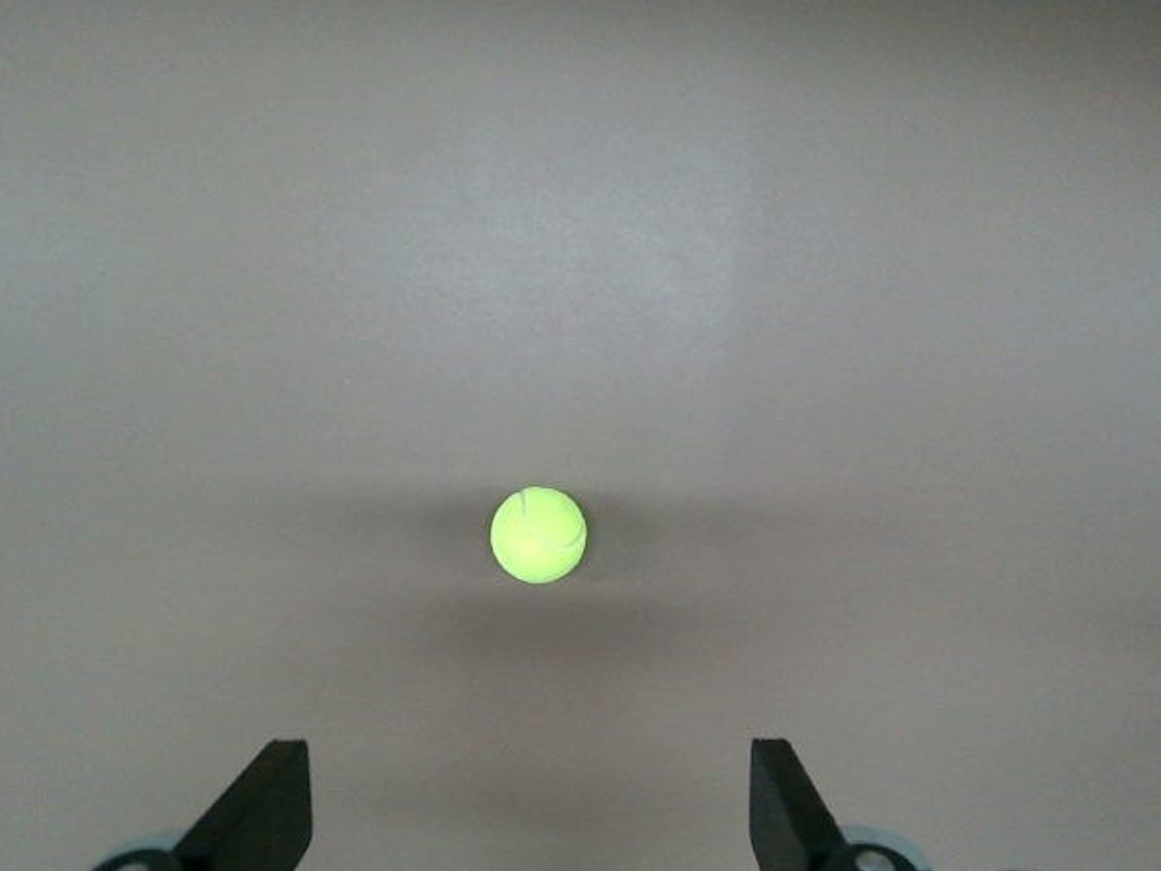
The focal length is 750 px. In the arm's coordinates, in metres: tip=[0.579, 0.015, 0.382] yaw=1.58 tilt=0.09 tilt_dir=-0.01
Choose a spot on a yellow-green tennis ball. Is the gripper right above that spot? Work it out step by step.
Yellow-green tennis ball: at (538, 522)
Spot straight below the gripper: (566, 466)
Error right in the image ≈ -0.016 m
Error up in the image ≈ -0.021 m
Image right, in the arm's axes = (cos(yaw), sin(yaw)) = (cos(1.58), sin(1.58)) = (-0.009, 1.000)
Image up, in the arm's axes = (-sin(yaw), cos(yaw)) = (-1.000, -0.009)
Move = error right × image right + error up × image up = -0.016 × (-0.009, 1.000) + (-0.021) × (-1.000, -0.009) = (0.021, -0.016) m
Target = tip + move = (0.579, 0.015) + (0.021, -0.016) = (0.600, -0.001) m
Length of the move = √(0.021² + (-0.016)²) = 0.026 m
Lined up (within 0.02 m)? 0.026 ≥ 0.02, so no
